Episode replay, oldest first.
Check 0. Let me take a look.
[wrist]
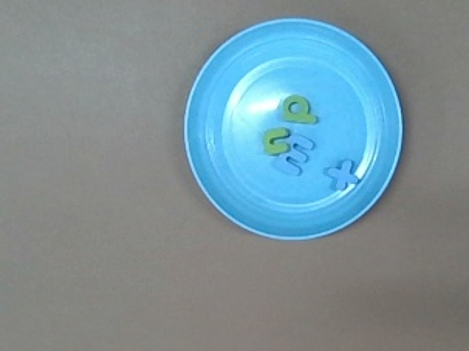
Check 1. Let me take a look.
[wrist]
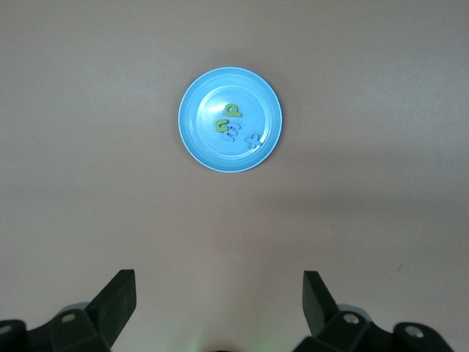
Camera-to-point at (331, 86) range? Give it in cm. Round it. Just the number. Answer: 55
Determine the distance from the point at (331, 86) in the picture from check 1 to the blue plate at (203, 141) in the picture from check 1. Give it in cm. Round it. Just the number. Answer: 27
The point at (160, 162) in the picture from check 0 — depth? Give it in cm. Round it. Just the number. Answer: 60
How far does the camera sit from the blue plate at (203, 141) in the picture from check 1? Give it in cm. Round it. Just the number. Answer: 57
